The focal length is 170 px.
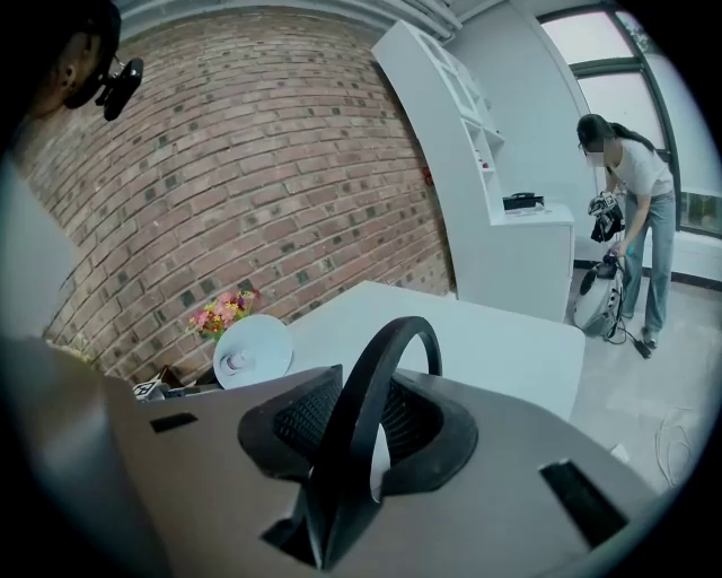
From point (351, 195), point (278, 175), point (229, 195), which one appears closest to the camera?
point (229, 195)

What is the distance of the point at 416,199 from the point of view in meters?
0.791

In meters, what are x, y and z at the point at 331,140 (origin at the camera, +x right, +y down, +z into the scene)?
(-0.117, -0.552, 0.534)

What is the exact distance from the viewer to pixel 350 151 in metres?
0.580

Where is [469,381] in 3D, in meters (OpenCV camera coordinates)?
(0.133, 0.118, 0.174)

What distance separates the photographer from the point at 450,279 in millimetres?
1026

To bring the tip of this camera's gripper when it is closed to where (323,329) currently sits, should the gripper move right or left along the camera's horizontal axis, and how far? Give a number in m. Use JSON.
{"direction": "left", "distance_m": 0.090}

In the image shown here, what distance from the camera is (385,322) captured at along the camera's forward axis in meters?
0.352

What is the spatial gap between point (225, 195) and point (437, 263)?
100.1 centimetres

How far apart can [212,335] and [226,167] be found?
487mm

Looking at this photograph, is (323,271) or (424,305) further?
(323,271)

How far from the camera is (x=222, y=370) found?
22.0cm

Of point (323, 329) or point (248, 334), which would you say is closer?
point (248, 334)

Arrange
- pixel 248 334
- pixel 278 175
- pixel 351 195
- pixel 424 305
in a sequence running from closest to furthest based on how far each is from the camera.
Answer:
pixel 248 334, pixel 424 305, pixel 278 175, pixel 351 195

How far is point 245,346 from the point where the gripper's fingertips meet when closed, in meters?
0.254

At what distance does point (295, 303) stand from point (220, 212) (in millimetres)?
367

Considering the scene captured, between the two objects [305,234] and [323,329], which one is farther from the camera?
[305,234]

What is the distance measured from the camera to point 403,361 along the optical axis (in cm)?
24.1

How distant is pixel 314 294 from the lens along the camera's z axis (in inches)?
22.93

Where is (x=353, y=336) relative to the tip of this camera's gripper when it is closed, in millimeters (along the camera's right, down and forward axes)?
(-10, 55, 240)

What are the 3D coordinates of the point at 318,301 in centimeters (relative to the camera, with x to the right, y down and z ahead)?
(-15.2, 5.9, 59.2)

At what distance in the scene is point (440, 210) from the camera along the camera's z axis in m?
0.901

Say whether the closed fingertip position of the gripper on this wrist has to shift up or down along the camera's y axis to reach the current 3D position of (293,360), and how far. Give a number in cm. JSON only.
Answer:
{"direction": "down", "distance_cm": 10.8}

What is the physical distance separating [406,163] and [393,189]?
0.641 feet

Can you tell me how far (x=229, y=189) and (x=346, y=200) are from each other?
399 mm

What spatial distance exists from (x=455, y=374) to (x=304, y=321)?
43.0cm

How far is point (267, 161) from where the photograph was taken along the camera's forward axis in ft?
1.447
